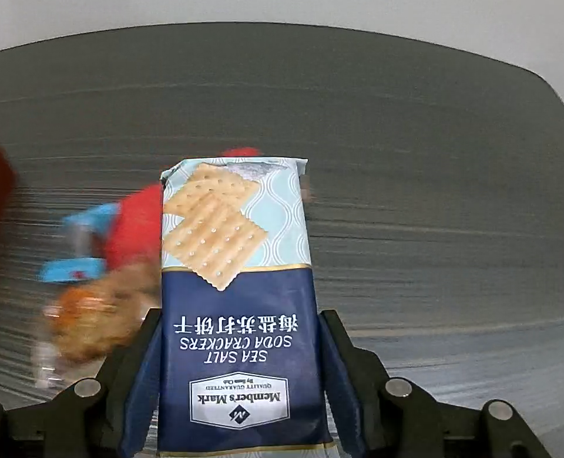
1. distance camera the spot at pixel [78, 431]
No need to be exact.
0.06 m.
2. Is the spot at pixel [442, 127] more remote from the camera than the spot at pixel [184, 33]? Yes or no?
No.
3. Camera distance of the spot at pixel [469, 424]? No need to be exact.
0.07 m.
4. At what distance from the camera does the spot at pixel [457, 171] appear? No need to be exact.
0.29 m.
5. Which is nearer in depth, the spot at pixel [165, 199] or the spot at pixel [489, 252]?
The spot at pixel [165, 199].
